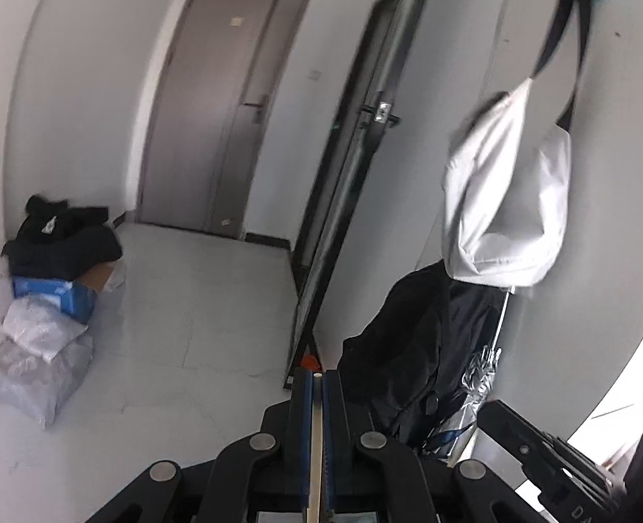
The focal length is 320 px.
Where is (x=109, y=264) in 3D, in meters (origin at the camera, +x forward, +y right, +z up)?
(1.108, -0.877, 0.012)

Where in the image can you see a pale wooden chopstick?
(313,518)

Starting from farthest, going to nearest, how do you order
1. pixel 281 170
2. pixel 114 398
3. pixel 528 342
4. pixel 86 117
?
pixel 281 170 → pixel 86 117 → pixel 114 398 → pixel 528 342

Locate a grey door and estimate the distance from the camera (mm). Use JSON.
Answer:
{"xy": [216, 114], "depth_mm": 1972}

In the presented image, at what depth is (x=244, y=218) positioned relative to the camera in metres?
2.33

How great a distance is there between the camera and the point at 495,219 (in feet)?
1.34

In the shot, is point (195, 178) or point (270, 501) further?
point (195, 178)

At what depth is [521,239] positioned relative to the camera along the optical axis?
34.0cm

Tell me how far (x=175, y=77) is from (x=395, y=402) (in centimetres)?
232.4

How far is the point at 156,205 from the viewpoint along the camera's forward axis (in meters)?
2.15

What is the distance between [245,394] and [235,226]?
155.4 cm

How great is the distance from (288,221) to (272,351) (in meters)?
1.29

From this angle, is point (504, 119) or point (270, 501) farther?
point (504, 119)

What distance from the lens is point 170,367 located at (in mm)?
1019

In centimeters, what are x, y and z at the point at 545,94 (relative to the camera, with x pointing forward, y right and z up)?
(37.3, 36.6, 29.0)

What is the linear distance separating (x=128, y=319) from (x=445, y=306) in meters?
1.26

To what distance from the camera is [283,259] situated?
7.455ft

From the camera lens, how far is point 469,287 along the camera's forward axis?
0.45m

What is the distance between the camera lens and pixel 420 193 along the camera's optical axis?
0.78 m
